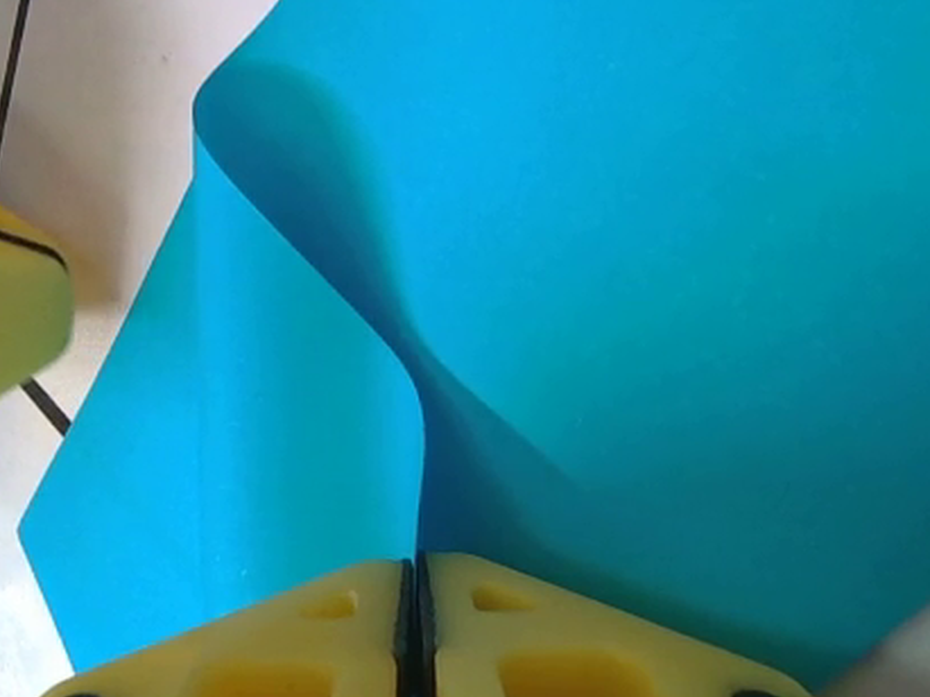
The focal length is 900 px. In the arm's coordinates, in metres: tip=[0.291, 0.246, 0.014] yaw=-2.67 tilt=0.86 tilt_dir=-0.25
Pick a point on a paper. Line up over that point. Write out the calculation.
Paper: at (695, 130)
Where the gripper would land: (447, 594)
Gap right in the image ≈ 0.031 m
Gap up in the image ≈ 0.046 m
Image right, in the arm's axes = (cos(yaw), sin(yaw)) = (cos(-2.67), sin(-2.67)) = (-0.891, -0.454)
Image up, in the arm's axes = (-sin(yaw), cos(yaw)) = (0.454, -0.891)
Move = gap right · image right + gap up · image up = 0.031 · (-0.891, -0.454) + 0.046 · (0.454, -0.891) = (-0.007, -0.055) m
New position = tip + move = (0.291, 0.246) + (-0.007, -0.055) = (0.284, 0.191) m
Distance to move = √((-0.007)² + (-0.055)²) = 0.055 m
Lined up before moving (within 0.02 m)? 0.055 ≥ 0.02, so no
